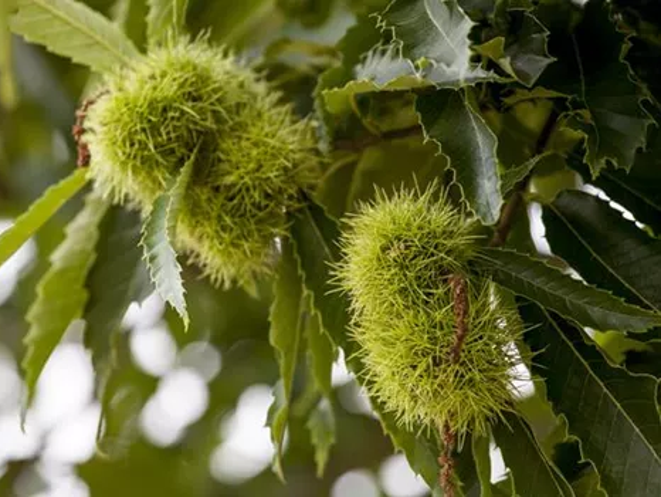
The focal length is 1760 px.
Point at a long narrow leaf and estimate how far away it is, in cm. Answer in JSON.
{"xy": [61, 291], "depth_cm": 70.1}
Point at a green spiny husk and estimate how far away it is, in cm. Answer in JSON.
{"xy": [224, 161], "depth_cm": 64.8}
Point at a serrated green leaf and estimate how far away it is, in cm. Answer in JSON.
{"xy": [285, 341], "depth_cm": 66.0}
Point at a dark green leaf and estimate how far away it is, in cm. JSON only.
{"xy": [334, 323], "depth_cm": 63.0}
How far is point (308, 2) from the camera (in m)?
0.772
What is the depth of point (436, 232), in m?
0.593
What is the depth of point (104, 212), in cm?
70.9
